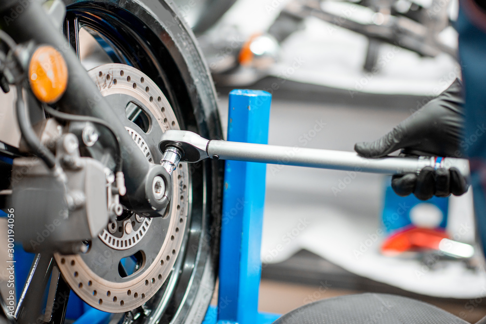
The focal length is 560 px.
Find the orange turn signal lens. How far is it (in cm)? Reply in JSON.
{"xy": [47, 74], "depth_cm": 52.4}
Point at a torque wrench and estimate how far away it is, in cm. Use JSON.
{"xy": [297, 156], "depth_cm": 71.0}
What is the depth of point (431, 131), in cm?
75.6
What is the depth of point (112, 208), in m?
0.578
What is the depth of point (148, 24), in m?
0.731
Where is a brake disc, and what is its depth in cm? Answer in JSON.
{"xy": [132, 234], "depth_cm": 68.2}
